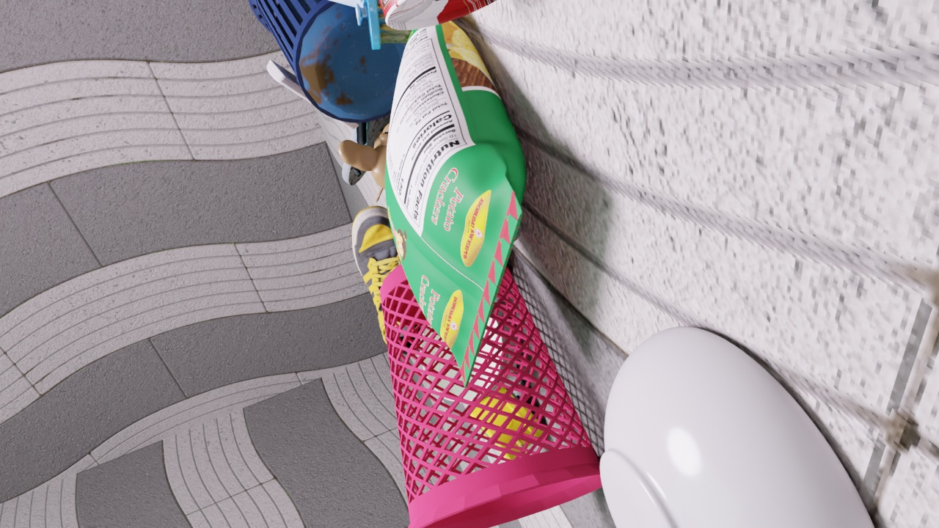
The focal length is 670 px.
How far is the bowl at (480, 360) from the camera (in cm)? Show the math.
Edges: (437, 384), (503, 341)
Real size parallel to the image plane: about 8.7 cm
Size in the image = sqrt((503 - 437)^2 + (384 - 341)^2) = 79 px
Depth = focal length * real size / size in the image = 670 * 8.7 / 79 = 73.8 cm
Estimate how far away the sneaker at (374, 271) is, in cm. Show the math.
Edges: (358, 213), (387, 343)
Real size parallel to the image plane: about 20.2 cm
Size in the image = sqrt((387 - 358)^2 + (343 - 213)^2) = 133 px
Depth = focal length * real size / size in the image = 670 * 20.2 / 133 = 101.8 cm
